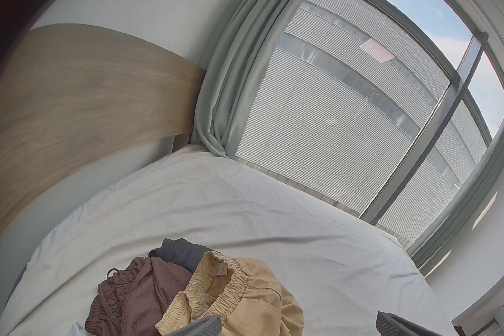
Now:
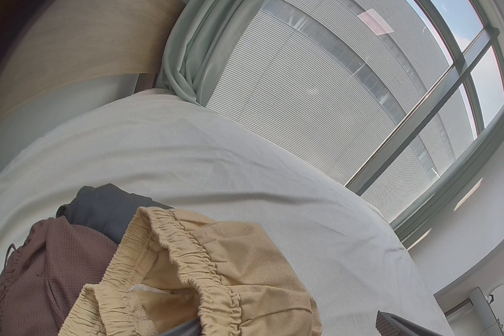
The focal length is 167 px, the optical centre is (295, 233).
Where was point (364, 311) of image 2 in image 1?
[353, 326]
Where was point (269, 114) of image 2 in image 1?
[286, 161]
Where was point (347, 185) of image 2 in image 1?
[362, 216]
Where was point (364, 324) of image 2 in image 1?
[351, 335]
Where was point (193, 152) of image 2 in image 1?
[227, 207]
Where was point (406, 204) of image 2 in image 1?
[422, 229]
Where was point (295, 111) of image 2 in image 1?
[308, 156]
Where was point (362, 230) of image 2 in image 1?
[368, 260]
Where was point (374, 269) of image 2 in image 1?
[373, 294]
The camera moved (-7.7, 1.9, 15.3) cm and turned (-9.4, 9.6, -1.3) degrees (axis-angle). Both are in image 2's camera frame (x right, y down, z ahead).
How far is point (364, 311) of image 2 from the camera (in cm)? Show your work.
Match in image 1: (353, 326)
Lens distortion: too large to triangulate
Estimated depth ≈ 36.7 cm
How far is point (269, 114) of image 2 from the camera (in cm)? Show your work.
Match in image 1: (286, 161)
Lens distortion: too large to triangulate
Estimated depth ≈ 91.7 cm
